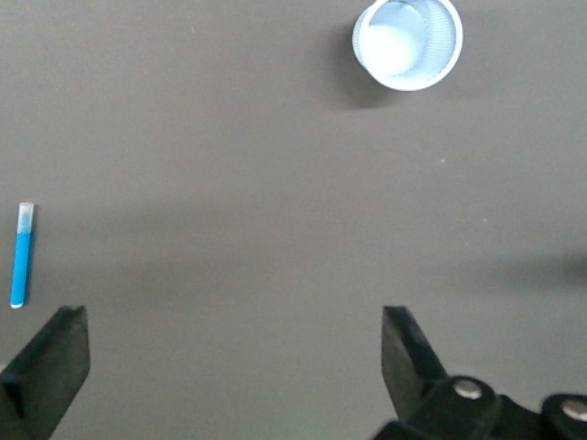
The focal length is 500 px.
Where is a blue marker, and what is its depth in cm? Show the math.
Pixel: (25, 210)
Endpoints: (16, 308), (26, 202)
Size in the image = √((26 - 16)² + (308 - 202)²) = 106 px
Physical size ≈ 13.3 cm
Distance from the camera = focal length · physical size / size in the image = 500 · 13.3 / 106 = 62.7 cm
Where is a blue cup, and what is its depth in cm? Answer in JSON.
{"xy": [408, 34], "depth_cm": 52.5}
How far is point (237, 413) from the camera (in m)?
0.625
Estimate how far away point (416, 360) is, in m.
0.118
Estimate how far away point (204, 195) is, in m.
0.575
